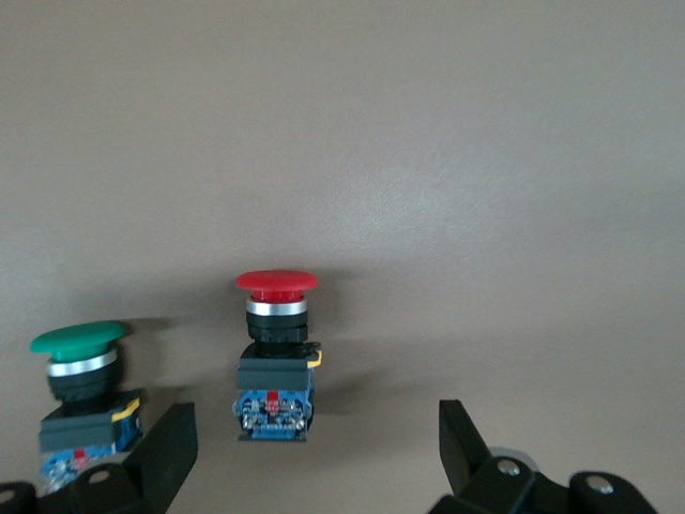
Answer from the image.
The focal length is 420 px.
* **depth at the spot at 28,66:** 21.7 centimeters
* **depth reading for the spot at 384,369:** 22.3 centimeters
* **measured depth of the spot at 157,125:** 21.8 centimeters
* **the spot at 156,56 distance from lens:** 21.8 centimeters
